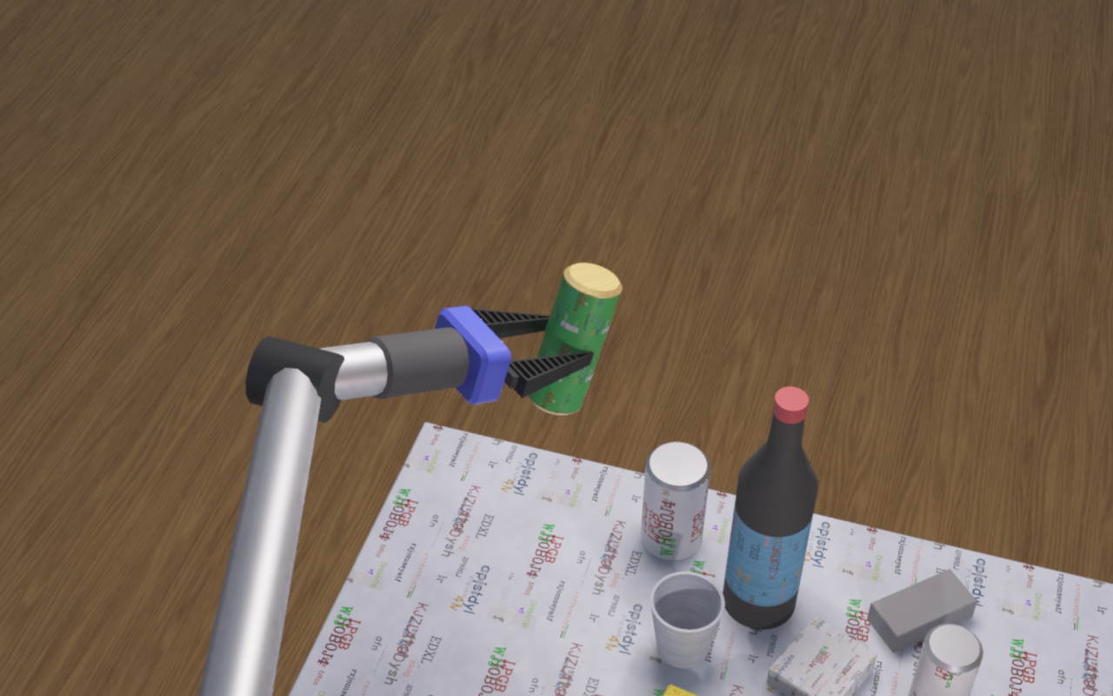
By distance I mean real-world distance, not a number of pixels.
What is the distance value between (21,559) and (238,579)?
2.002 m

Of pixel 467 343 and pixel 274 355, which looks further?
pixel 467 343

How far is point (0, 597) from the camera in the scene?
108.81 inches

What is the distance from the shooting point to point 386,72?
391.2cm

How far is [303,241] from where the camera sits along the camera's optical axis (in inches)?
135.90

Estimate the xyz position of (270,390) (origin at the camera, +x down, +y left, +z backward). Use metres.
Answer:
(0.032, 0.216, -1.186)

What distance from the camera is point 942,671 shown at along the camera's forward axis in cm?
141.0

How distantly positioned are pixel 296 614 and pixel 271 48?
1768mm

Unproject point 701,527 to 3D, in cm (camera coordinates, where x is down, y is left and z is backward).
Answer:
(18.7, -15.1, -163.5)

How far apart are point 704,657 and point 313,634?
1.299 metres

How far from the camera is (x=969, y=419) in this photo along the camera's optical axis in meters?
3.086

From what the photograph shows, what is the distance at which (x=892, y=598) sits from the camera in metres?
1.586

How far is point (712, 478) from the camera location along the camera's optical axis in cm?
297.2

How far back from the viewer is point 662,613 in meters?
1.563

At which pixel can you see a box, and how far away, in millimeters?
[822,663], 1533 millimeters

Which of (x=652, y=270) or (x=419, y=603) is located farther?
(x=652, y=270)

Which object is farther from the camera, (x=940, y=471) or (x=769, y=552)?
(x=940, y=471)

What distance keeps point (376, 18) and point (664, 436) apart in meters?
1.611
